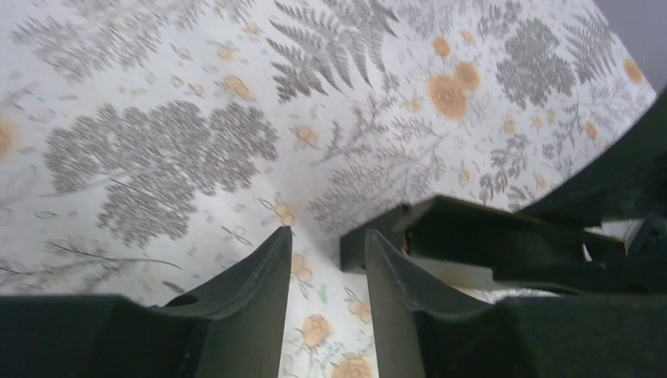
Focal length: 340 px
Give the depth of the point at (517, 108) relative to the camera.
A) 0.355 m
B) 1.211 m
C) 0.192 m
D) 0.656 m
A
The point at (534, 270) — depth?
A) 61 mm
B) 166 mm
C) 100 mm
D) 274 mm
B
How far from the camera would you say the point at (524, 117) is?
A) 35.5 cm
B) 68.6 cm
A
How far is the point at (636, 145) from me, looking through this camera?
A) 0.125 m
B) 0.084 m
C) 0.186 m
A
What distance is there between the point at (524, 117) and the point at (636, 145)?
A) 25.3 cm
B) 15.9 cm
A
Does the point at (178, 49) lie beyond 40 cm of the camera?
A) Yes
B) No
B
